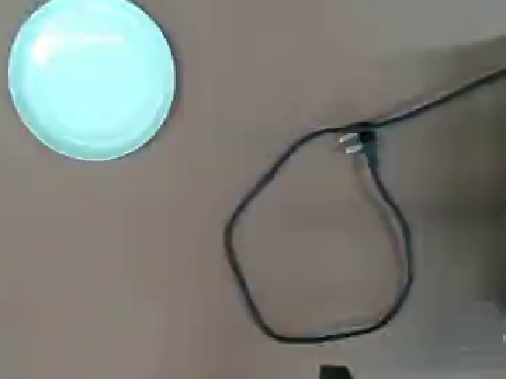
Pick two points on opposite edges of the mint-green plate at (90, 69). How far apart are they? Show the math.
True size ≈ 17.9 cm
Opposite edges: (9, 75), (174, 75)
Apparent size = 174 − 9 = 165 px
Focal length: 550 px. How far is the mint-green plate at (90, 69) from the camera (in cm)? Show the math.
Depth = focal length × true size / apparent size = 550 × 17.9 / 165 = 59.7 cm
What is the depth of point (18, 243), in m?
0.65
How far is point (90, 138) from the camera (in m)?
0.60
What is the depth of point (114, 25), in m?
0.58
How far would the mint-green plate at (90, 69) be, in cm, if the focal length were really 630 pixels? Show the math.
Depth = focal length × true size / apparent size = 630 × 17.9 / 165 = 68.3 cm
